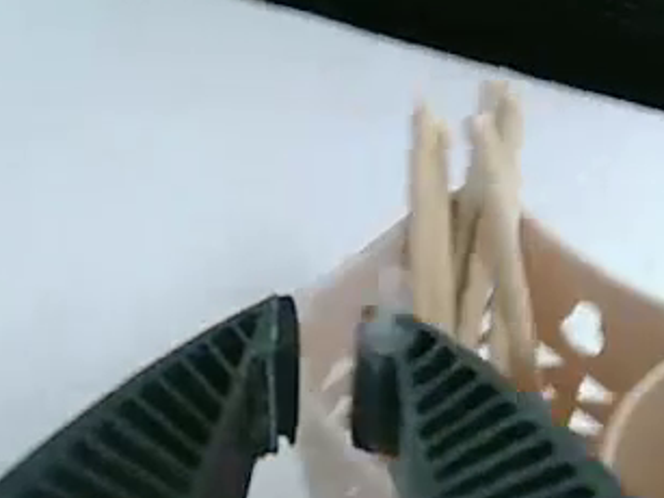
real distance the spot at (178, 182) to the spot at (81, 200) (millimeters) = 47
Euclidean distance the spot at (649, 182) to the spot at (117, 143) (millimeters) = 262
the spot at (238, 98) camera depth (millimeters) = 519
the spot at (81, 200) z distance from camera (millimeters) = 474
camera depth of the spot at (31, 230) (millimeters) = 463
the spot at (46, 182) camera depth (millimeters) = 483
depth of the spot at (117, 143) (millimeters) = 499
